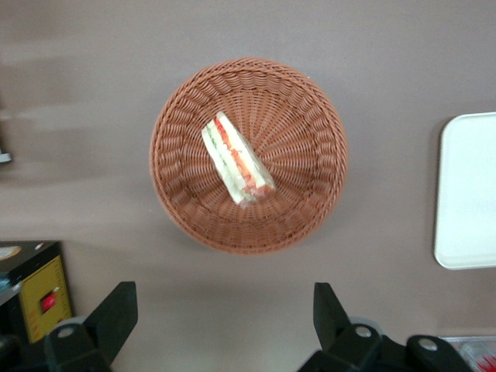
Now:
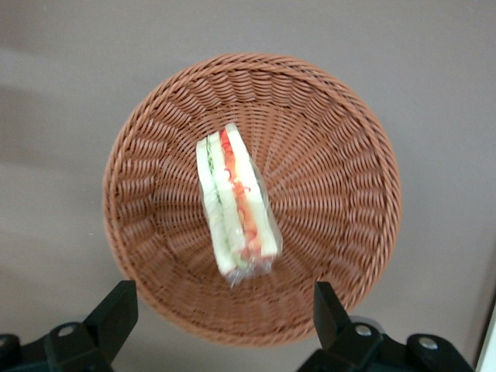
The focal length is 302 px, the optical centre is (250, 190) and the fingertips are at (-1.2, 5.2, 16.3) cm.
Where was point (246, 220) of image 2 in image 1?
[243, 170]
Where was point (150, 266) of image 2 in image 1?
[195, 218]
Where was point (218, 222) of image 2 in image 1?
[227, 175]
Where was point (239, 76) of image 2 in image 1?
[216, 79]
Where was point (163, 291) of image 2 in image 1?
[208, 231]
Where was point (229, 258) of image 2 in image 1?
[238, 194]
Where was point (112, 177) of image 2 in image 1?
[155, 168]
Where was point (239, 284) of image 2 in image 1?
[256, 215]
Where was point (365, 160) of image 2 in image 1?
[315, 111]
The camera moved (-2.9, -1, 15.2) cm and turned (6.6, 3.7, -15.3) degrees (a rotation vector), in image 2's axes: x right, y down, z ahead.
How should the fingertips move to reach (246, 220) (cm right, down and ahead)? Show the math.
Match in image 1: (243, 170)
Lens distortion: small
With the camera's turn undone = (243, 170) rotated by (-6.6, -3.7, 15.3) degrees = (225, 201)
Parallax in x = 225 - 246 = -21 px
Pixels from centre = 225 - 250 = -25 px
Depth = (focal length · move right - pixels from centre · move ahead) / parallax = (302 · (-2.9) - (-25) · 15.2) / (-21) = (-875.8 - (-380)) / (-21) = -495.8 / (-21) = 23.6 cm
Right of the camera = (x - centre x) · depth / focal length = (246 - 250) · 23.6 / 302 = -0.3 cm
Down from the camera = (y - centre y) · depth / focal length = (220 - 190) · 23.6 / 302 = 2.3 cm
From the fingertips = (right, down, depth) - fingertips = (-0.3, 2.3, 23.6) - (-1.2, 5.2, 16.3) = (0.9, -2.9, 7.3) cm
Would the fingertips close on that exact spot? no
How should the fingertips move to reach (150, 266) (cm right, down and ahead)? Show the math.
Match in image 1: (195, 218)
Lens distortion: small
With the camera's turn undone = (195, 218) rotated by (-6.6, -3.7, 15.3) degrees = (163, 235)
Parallax in y = 235 - 266 = -31 px
Pixels from centre = 235 - 190 = 45 px
Depth = (focal length · move down - pixels from centre · move ahead) / parallax = (302 · (-1) - 45 · 15.2) / (-31) = (-302 - 684) / (-31) = -986 / (-31) = 31.8 cm
Right of the camera = (x - centre x) · depth / focal length = (150 - 250) · 31.8 / 302 = -10.5 cm
Down from the camera = (y - centre y) · depth / focal length = (266 - 190) · 31.8 / 302 = 8.0 cm
From the fingertips = (right, down, depth) - fingertips = (-10.5, 8.0, 31.8) - (-1.2, 5.2, 16.3) = (-9.3, 2.8, 15.5) cm
Would the fingertips close on that exact spot? no
